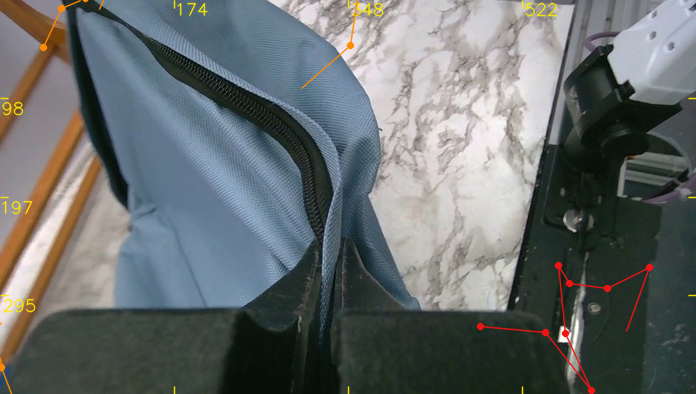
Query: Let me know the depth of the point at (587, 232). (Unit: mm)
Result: 395
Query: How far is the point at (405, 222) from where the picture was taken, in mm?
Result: 455
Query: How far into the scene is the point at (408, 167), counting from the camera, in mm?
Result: 485
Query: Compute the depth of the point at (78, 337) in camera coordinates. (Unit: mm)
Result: 32
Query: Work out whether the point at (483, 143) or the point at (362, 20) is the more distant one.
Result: point at (362, 20)
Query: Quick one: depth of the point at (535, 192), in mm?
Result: 440
